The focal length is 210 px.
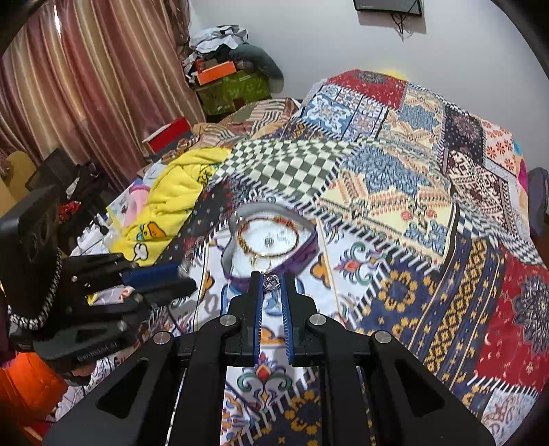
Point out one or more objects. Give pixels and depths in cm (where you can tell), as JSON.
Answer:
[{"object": "small silver pendant", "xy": [271, 282]}, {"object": "yellow blanket", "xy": [178, 192], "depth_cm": 47.5}, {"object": "patchwork quilt", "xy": [395, 192], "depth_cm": 22.0}, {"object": "gold bangle", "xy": [275, 255]}]

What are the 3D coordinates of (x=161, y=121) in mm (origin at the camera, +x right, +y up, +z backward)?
(-901, 897, -1492)

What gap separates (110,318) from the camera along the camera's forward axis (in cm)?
10.6

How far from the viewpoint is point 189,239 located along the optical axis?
0.995 feet

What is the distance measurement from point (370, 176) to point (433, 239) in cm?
11.4

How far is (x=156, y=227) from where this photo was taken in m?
0.43

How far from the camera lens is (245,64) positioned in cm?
121.5

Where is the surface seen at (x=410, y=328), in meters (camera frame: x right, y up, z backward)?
(0.138, -0.098, -0.152)

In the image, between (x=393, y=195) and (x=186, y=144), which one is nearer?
(x=393, y=195)

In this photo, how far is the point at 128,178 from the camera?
4.742 ft

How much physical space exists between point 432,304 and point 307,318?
0.17 m

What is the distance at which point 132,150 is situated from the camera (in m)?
1.38

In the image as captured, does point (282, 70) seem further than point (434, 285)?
Yes

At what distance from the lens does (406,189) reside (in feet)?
0.71

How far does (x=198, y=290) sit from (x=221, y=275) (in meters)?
0.03

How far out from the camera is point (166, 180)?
49.3 cm

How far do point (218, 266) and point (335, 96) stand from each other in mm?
557

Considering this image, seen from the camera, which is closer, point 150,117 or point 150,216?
point 150,216
